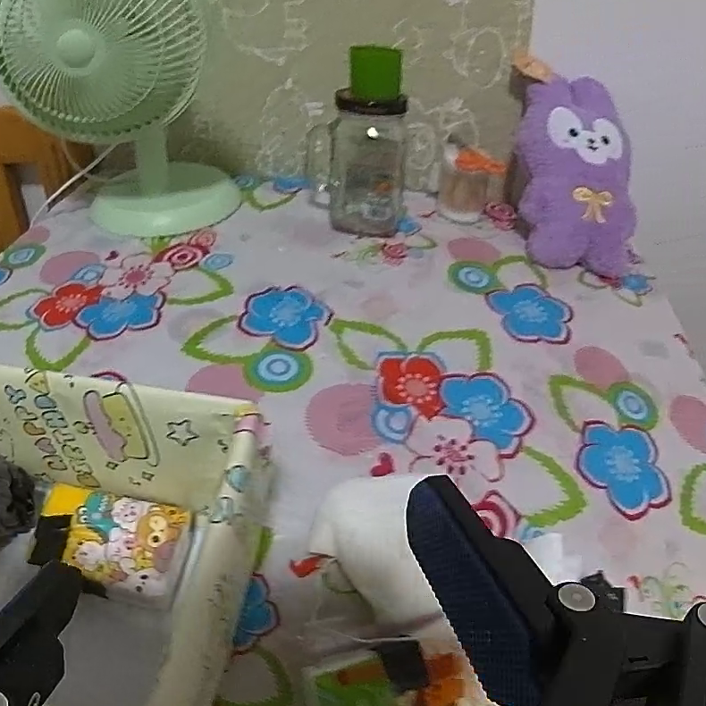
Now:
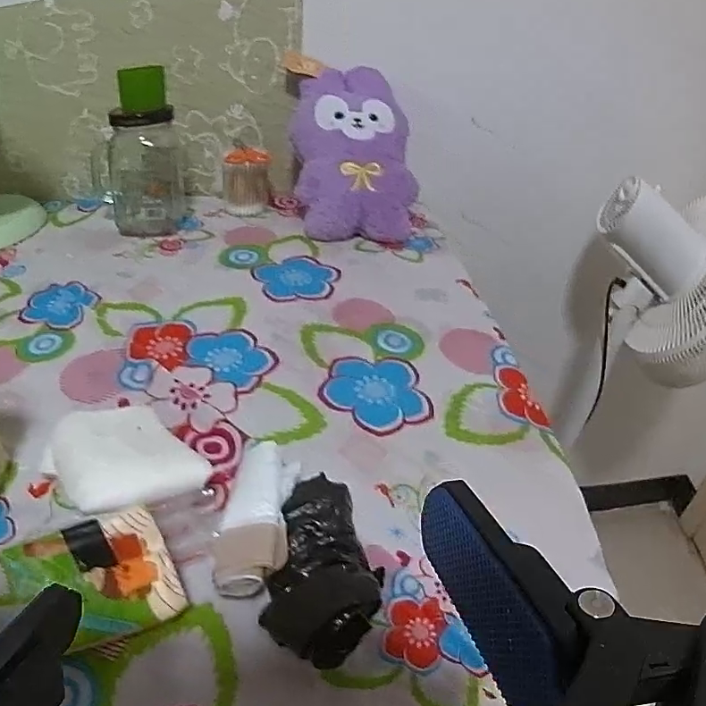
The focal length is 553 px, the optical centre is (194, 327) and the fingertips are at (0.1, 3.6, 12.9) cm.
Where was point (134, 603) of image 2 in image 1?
out of view
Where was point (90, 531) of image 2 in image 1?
[407, 651]
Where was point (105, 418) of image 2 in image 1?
[388, 492]
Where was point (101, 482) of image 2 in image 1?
[411, 586]
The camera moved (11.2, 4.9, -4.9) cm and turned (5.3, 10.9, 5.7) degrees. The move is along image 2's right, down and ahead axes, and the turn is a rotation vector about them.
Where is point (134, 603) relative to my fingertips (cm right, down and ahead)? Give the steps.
In image 1: out of view, so can't triangulate
Depth ≈ 22.0 cm
Right of the camera ≈ -2.6 cm
Down from the camera ≈ 12.1 cm
Offset = (right, down, depth) − fingertips = (-2.6, 12.1, 22.0) − (0.1, 3.6, 12.9) = (-2.7, 8.5, 9.1) cm
Would closing now pinch that exact spot? no
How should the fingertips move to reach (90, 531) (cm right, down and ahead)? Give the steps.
In image 1: (407, 651)
Lens distortion: too large to triangulate
Depth ≈ 23.2 cm
Right of the camera ≈ -4.6 cm
Down from the camera ≈ 9.1 cm
Offset = (right, down, depth) − fingertips = (-4.6, 9.1, 23.2) − (0.1, 3.6, 12.9) = (-4.7, 5.5, 10.3) cm
Would closing now pinch that exact spot? no
